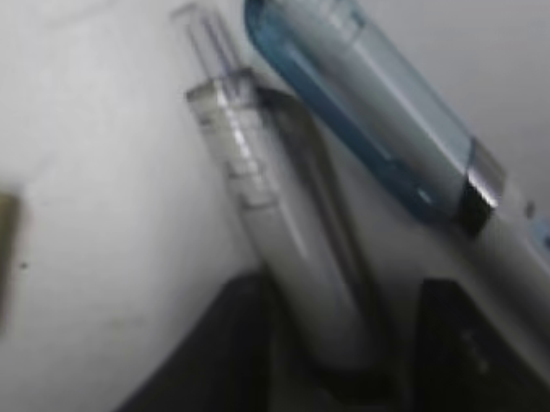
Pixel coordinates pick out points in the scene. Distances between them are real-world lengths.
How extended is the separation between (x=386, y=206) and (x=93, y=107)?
47 millimetres

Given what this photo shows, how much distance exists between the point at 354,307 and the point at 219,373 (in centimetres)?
3.3

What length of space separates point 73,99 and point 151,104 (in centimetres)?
1.1

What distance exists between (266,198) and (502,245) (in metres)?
0.035

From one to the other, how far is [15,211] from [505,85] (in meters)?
0.076

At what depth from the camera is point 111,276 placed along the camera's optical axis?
12.4 centimetres

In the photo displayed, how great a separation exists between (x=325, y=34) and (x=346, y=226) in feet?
0.096

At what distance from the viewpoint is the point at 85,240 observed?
0.123 meters

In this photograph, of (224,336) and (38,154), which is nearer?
(224,336)

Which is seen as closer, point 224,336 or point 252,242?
point 224,336

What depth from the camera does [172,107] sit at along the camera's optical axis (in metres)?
0.119

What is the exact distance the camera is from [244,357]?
0.323 ft

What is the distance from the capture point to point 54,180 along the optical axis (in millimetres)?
121

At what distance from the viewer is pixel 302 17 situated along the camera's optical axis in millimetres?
115

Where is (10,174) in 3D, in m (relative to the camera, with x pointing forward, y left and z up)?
(0.121, 0.039, 0.005)

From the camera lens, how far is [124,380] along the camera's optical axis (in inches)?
4.99

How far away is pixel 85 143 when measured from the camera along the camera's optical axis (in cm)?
12.0

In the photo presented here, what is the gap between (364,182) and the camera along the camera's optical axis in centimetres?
12.2

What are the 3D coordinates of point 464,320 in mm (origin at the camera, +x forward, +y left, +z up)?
(103, -24, -15)

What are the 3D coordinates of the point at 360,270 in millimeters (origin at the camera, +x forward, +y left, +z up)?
(123, -13, -10)

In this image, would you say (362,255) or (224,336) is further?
(362,255)
